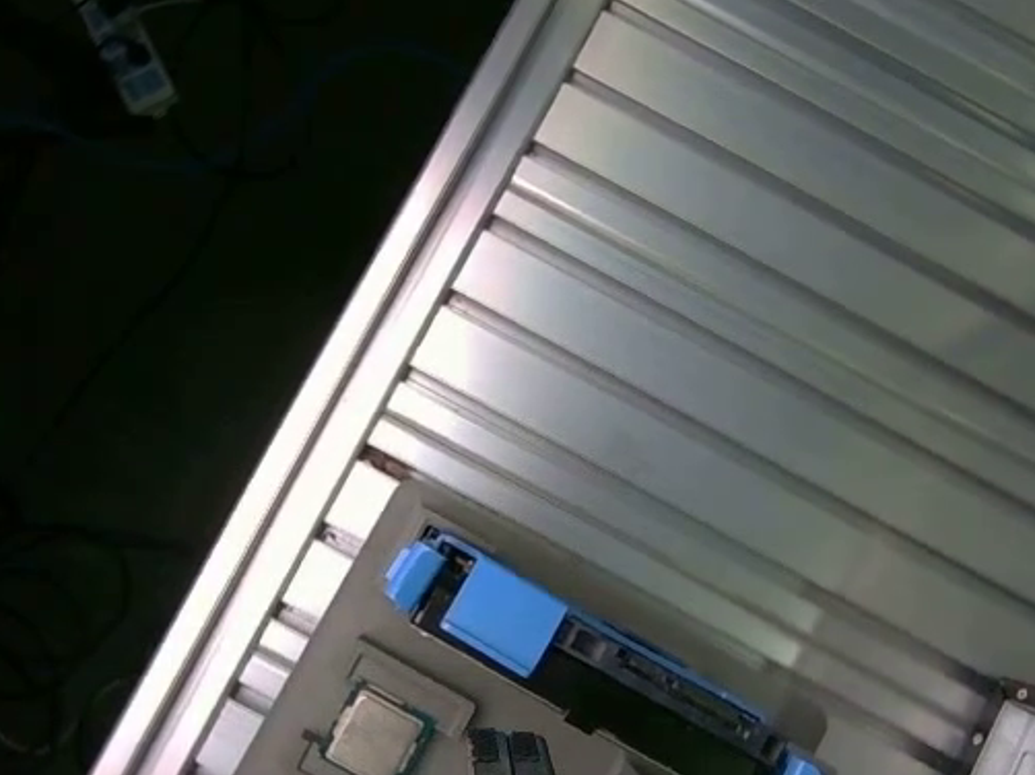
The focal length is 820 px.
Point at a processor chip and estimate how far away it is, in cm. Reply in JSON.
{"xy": [378, 738], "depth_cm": 33.8}
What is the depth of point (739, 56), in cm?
37.8
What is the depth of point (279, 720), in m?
0.349
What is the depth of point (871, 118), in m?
0.379
